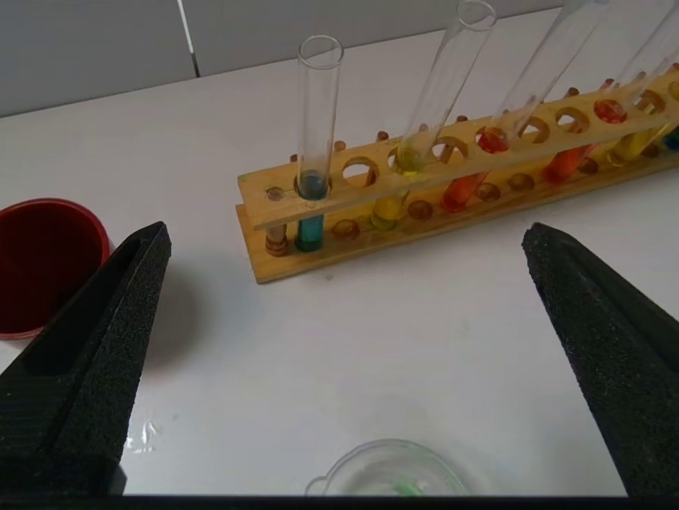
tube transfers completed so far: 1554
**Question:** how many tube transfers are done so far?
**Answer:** 1554 transfers

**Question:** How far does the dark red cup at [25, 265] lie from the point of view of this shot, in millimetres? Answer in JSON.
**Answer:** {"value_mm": 271}

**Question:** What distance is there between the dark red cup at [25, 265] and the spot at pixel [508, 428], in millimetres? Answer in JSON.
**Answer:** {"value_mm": 324}

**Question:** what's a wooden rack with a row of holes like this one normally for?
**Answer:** It holds test tubes upright so they don't tip over or roll away.

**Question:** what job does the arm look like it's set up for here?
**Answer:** handling test tubes of coloured liquid

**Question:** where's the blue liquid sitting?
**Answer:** in a test tube in the wooden rack

